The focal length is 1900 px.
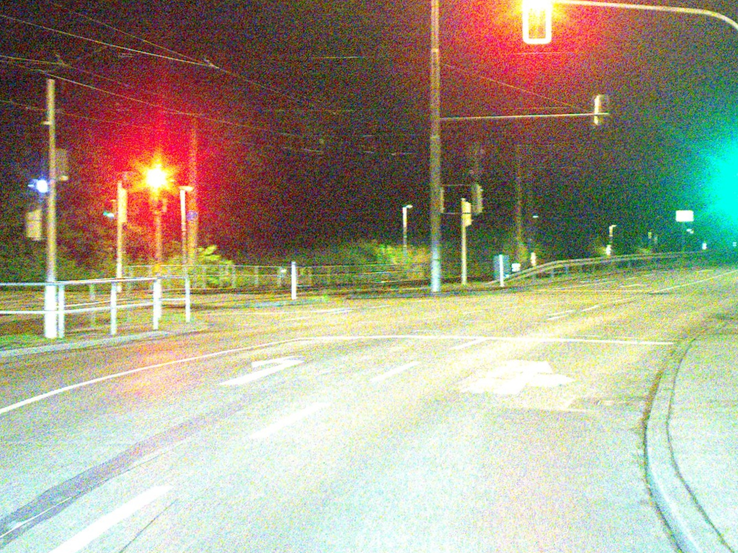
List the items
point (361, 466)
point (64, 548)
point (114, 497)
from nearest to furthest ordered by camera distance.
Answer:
point (64, 548) → point (114, 497) → point (361, 466)

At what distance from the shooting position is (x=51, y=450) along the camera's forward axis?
14.0 meters

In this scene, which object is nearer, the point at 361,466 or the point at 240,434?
the point at 361,466

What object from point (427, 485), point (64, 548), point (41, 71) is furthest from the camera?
point (41, 71)

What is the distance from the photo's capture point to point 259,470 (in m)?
12.8

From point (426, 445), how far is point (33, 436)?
3.09m

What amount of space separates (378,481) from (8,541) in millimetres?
3346

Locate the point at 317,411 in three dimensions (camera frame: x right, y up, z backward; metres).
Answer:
(-0.47, -1.21, -17.19)

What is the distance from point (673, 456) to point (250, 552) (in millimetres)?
4576

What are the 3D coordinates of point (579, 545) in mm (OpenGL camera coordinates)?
(1091, -1389, -9918)

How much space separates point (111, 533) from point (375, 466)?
334cm

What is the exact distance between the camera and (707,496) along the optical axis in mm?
11138

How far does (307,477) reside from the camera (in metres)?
12.5

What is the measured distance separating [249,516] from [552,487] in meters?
2.46

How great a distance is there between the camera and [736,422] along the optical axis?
15.5m

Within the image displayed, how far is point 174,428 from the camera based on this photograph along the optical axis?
1544cm

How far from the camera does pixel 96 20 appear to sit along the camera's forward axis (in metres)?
73.3

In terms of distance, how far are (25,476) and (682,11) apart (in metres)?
24.3

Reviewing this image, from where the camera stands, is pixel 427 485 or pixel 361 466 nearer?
pixel 427 485

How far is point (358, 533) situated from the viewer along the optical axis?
10.2m

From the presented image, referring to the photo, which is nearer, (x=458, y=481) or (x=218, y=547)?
(x=218, y=547)

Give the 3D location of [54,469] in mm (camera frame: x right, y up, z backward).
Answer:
(-2098, -1284, -12669)

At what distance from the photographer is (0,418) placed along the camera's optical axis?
656 inches
